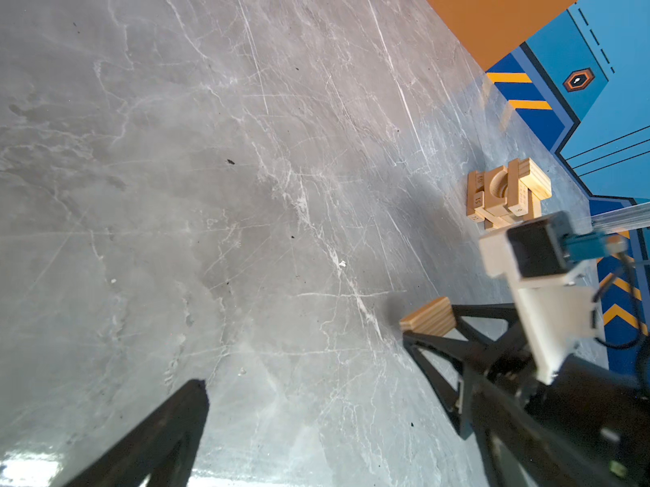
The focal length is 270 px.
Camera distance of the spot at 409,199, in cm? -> Around 35.1 cm.
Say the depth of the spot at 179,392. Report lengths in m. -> Roughly 0.087 m.
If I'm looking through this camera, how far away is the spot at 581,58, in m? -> About 0.474 m from the camera.
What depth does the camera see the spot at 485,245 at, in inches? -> 7.2 in from the camera.
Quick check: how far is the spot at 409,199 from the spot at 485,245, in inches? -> It comes to 7.0 in.
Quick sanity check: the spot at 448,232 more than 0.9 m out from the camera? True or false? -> False
